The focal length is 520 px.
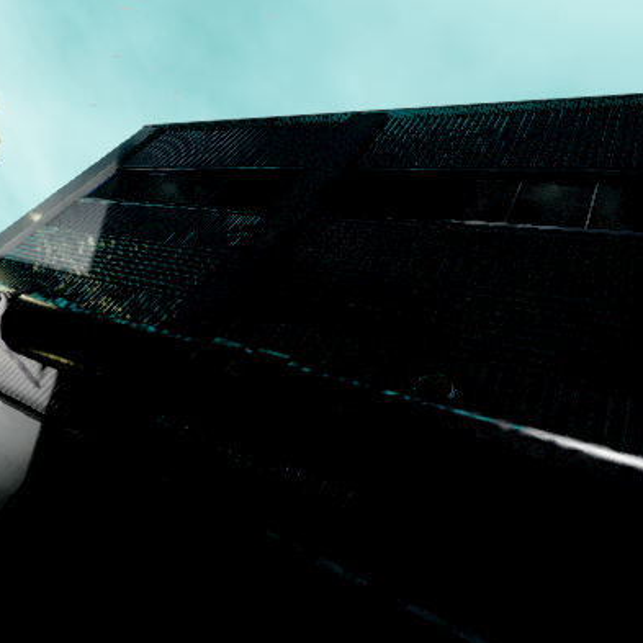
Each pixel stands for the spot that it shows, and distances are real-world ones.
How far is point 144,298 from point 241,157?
550cm

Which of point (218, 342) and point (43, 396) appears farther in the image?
point (43, 396)

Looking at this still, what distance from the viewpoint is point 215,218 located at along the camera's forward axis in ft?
37.3

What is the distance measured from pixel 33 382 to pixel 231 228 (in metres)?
4.86

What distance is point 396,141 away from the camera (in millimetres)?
11883

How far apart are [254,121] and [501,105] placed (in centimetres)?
673

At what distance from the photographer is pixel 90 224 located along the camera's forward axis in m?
12.7

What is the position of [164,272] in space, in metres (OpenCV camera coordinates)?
(-3.22, -1.02, 10.27)

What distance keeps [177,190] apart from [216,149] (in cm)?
195

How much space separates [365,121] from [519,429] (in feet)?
32.4

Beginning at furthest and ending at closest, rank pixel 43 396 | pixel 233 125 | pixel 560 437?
pixel 233 125 → pixel 43 396 → pixel 560 437

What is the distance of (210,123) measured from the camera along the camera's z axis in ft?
50.5

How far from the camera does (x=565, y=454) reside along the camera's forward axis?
429cm

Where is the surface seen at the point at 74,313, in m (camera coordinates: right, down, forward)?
(-3.56, -0.13, 7.16)

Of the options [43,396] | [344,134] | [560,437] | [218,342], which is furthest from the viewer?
[344,134]

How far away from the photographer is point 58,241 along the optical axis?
12.5m

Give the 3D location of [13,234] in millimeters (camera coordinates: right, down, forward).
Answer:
(-8315, -2334, 13001)

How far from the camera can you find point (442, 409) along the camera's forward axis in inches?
189

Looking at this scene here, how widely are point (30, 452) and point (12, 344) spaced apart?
165 centimetres

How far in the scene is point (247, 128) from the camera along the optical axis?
48.6 feet

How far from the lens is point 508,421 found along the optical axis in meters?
4.68

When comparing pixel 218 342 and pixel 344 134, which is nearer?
pixel 218 342
